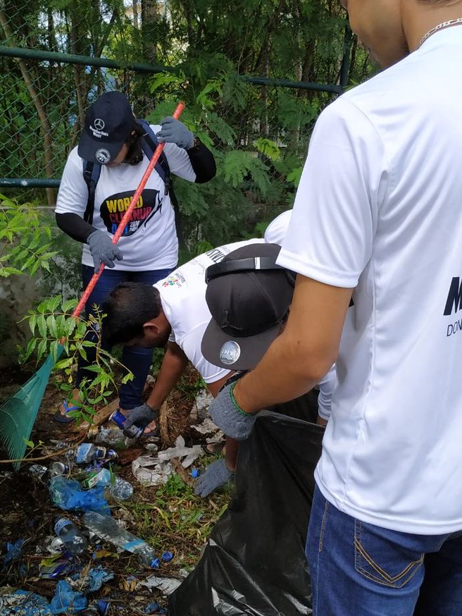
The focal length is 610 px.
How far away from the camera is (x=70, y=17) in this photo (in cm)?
378

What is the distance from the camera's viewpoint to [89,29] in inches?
150

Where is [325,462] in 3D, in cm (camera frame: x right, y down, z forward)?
(18, 30, 118)

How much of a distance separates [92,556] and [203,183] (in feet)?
7.22

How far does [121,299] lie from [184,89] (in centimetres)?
200

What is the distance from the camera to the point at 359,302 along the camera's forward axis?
3.46 feet

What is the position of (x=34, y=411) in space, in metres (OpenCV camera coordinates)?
(-0.83, 0.44, 2.56)

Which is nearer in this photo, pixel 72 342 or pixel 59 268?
pixel 72 342

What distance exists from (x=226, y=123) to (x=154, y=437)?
2.03 m

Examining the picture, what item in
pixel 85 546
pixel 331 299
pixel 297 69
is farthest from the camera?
pixel 297 69

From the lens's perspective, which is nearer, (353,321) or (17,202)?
(353,321)

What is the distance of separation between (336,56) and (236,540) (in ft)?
12.5

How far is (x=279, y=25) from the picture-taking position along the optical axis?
4.37m

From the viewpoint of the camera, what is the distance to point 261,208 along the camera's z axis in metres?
4.45

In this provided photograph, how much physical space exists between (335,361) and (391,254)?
0.23m

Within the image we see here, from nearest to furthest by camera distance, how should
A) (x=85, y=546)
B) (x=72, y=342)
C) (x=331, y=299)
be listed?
1. (x=331, y=299)
2. (x=72, y=342)
3. (x=85, y=546)

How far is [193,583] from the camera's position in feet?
6.46

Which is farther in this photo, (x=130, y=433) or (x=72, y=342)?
(x=130, y=433)

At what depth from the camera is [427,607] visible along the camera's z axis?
1.40 meters

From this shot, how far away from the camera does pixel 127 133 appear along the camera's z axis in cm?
304

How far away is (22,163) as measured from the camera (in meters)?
3.90

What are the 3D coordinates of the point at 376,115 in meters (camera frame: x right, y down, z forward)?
(0.22, -0.29, 0.92)

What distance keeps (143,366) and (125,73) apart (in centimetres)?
189
